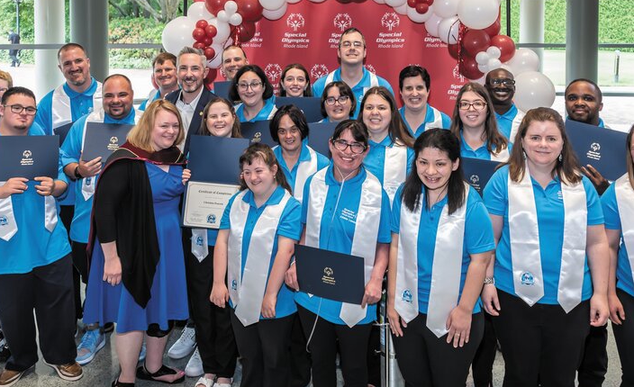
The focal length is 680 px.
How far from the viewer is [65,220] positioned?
14.8 ft

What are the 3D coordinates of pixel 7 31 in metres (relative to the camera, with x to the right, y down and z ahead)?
(-4.90, -2.56, 10.77)

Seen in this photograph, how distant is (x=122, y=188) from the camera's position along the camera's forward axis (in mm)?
3381

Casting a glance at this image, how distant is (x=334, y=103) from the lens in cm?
390

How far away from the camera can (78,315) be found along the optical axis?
4881 millimetres

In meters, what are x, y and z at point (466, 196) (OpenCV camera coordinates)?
(0.60, 0.01, 2.70)

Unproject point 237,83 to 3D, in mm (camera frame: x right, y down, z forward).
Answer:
(-487, -674, 4139)

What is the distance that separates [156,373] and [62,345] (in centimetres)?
60

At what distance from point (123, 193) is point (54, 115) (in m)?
1.54

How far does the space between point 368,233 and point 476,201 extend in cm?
50

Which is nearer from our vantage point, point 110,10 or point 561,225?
point 561,225

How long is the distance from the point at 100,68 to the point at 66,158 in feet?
23.1

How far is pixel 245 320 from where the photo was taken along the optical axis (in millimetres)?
3149

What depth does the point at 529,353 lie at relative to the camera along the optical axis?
287 cm

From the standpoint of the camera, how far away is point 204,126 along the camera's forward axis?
3.70 metres

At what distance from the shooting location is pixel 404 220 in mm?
2766

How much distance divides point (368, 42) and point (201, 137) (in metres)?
3.48

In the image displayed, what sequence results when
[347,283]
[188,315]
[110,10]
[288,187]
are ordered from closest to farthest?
1. [347,283]
2. [288,187]
3. [188,315]
4. [110,10]

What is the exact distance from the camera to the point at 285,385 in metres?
3.23

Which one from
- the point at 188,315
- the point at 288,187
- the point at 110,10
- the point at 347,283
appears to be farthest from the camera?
the point at 110,10

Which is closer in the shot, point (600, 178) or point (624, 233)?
point (624, 233)

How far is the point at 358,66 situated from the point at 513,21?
9.16 meters

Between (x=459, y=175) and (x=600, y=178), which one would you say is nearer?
(x=459, y=175)
